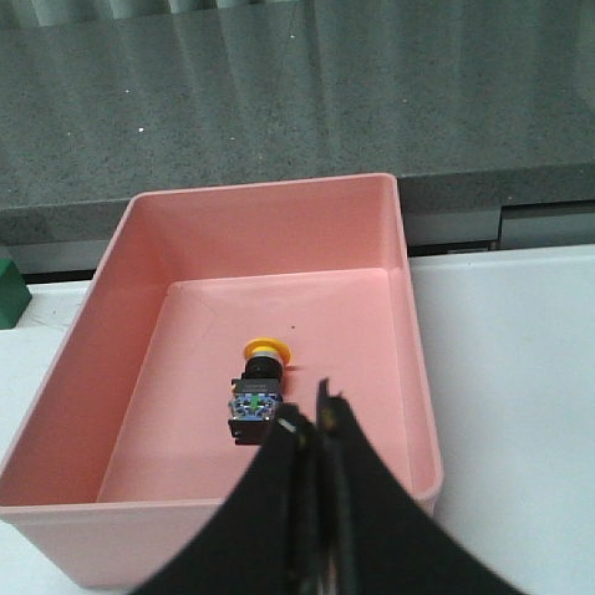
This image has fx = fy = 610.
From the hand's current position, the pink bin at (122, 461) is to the left.
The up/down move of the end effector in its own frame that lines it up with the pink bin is 213 millimetres down.
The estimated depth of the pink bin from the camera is 455 millimetres.
